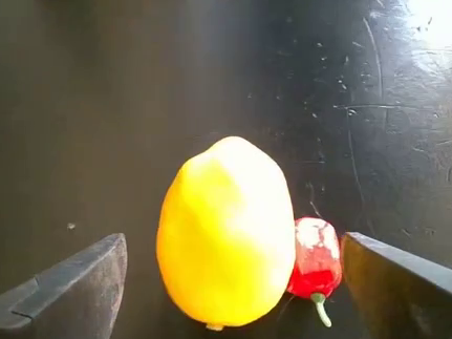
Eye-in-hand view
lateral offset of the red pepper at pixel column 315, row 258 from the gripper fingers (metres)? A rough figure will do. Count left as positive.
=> -0.04
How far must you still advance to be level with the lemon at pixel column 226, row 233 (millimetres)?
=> 14
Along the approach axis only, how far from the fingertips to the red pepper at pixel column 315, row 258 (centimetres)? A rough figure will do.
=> 3
